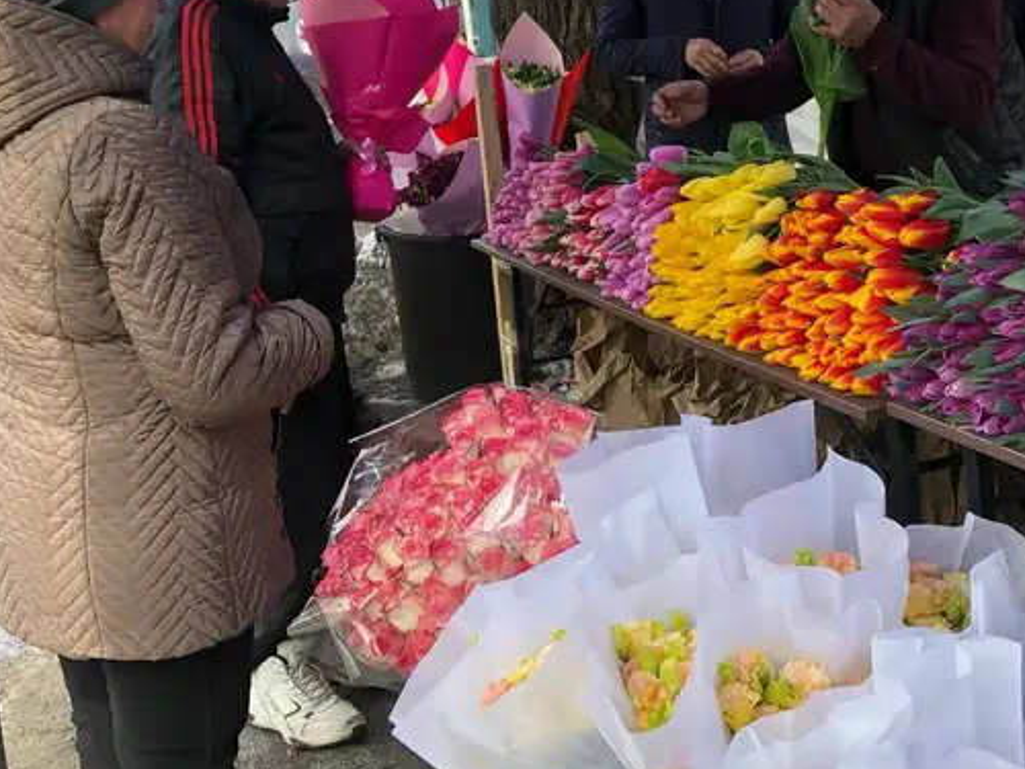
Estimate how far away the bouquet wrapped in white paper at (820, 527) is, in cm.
151.7
